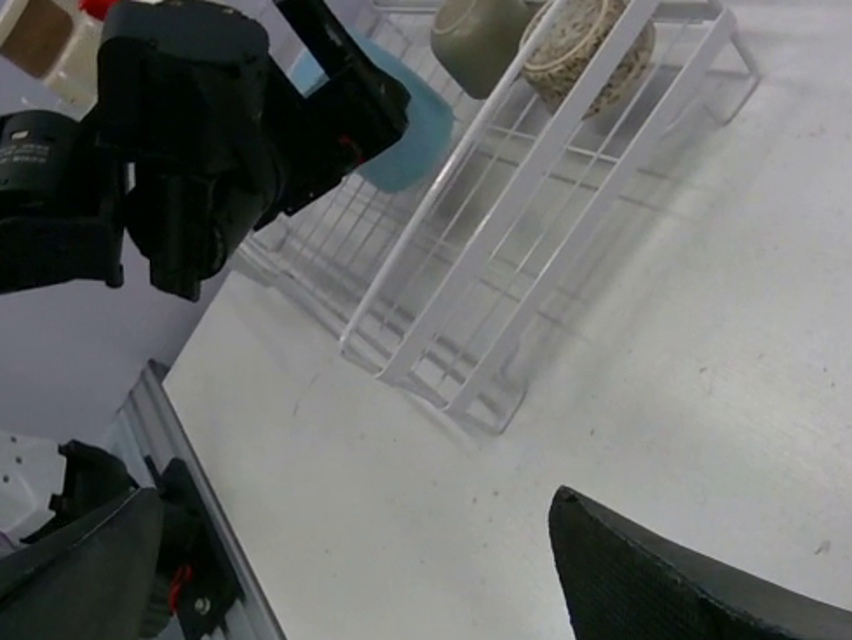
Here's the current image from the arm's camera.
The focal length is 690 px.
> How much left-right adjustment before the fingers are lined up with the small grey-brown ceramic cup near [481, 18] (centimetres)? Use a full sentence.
The left/right gap between the gripper fingers and the small grey-brown ceramic cup near [481, 18] measures 7.9 centimetres to the right.
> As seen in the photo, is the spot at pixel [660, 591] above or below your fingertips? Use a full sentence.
In the photo, the spot at pixel [660, 591] is below the fingertips.
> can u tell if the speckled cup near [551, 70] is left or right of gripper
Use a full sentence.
To line up with the speckled cup near [551, 70], the gripper must shift right.
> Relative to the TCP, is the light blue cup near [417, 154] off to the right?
yes
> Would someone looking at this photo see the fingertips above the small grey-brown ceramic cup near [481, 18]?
No.
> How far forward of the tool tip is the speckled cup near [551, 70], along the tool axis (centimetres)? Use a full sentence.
Projected onto the approach axis, the distance from the fingertips to the speckled cup near [551, 70] comes to 30.2 centimetres.
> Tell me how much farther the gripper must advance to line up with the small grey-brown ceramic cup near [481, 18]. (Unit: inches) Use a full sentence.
The small grey-brown ceramic cup near [481, 18] lies ahead of the gripper tips, along the gripper axis, by 14.9 inches.
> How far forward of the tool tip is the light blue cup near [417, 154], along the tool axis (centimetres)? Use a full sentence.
The approach depth from the fingertips to the light blue cup near [417, 154] is about 35.9 centimetres.
